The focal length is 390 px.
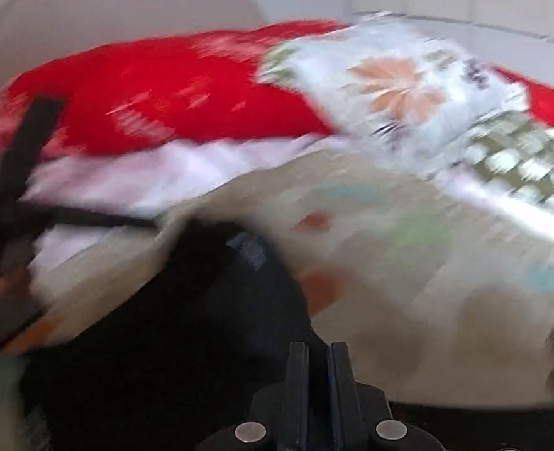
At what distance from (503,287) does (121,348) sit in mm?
397

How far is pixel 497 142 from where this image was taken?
519 millimetres

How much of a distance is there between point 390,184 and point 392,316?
273 mm

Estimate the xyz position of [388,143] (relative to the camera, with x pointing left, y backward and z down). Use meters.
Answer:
(-0.187, -0.634, -0.142)

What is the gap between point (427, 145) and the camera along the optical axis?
2.100 ft

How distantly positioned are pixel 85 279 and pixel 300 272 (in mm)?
278

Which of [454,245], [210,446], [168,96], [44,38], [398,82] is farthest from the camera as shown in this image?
[44,38]

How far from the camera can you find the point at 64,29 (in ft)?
4.073

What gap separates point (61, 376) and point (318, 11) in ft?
7.519

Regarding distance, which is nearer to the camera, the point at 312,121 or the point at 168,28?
the point at 312,121

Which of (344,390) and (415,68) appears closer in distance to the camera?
(344,390)

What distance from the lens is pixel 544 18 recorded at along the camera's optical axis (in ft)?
4.422

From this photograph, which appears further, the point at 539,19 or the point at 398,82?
the point at 539,19

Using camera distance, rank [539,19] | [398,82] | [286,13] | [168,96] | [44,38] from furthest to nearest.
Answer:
[286,13] > [539,19] > [44,38] > [168,96] > [398,82]

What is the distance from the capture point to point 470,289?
14.80 inches

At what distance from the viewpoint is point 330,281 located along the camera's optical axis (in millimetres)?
419

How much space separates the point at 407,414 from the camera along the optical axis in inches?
10.44

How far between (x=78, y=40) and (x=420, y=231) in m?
1.504

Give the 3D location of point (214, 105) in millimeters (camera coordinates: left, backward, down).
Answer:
(130, -760, -244)

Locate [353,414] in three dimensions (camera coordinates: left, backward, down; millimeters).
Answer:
(-18, -85, 45)

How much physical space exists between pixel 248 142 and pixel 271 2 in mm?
1437

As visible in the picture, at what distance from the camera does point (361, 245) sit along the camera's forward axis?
1.514 feet

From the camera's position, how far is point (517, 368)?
0.280 m
